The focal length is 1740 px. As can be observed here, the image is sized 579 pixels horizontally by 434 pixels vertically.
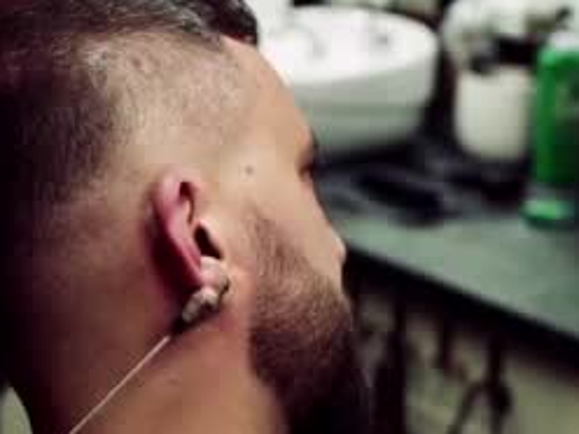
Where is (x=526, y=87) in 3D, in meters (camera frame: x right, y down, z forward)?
(0.39, -0.21, 2.88)

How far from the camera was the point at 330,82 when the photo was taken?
2.80 meters

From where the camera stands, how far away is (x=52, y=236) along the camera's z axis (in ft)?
4.42

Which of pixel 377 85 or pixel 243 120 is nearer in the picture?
pixel 243 120

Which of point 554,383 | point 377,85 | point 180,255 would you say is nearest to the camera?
point 180,255

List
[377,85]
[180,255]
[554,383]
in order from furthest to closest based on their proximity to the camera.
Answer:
[377,85] → [554,383] → [180,255]

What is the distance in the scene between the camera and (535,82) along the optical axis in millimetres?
2860

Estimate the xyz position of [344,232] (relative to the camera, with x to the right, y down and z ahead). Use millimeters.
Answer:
(84, 23, 2680)

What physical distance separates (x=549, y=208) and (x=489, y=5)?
1.62 ft

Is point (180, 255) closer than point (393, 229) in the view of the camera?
Yes

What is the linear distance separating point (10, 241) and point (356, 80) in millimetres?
1524

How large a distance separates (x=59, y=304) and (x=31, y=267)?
4 cm

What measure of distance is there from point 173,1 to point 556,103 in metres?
1.39

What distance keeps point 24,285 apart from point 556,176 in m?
1.51

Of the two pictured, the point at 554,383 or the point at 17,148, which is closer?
the point at 17,148

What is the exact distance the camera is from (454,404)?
2545mm

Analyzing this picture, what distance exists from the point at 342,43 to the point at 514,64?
0.96 feet

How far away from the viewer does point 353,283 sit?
267 centimetres

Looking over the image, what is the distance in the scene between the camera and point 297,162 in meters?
1.44

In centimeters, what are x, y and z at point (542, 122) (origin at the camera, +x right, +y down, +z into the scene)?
(39, -15, 275)

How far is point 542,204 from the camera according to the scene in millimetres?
2708

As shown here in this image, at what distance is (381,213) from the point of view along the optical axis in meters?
2.75

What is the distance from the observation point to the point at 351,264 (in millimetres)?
2655
